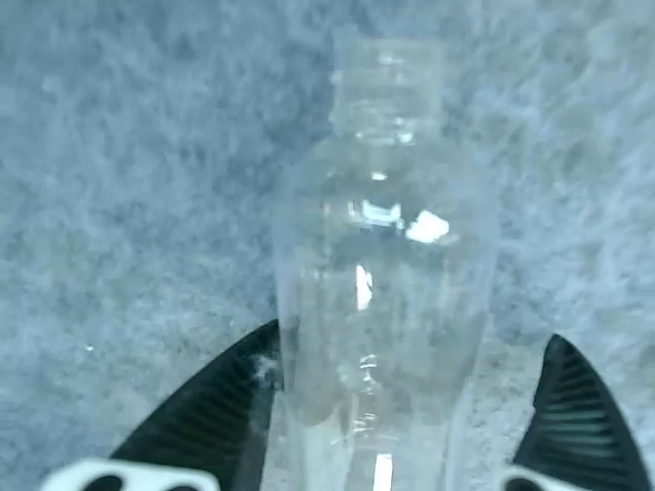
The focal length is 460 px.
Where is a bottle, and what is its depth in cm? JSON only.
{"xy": [385, 230], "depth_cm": 10.0}
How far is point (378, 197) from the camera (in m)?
0.097
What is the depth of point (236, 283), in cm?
11.9
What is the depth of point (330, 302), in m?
0.107
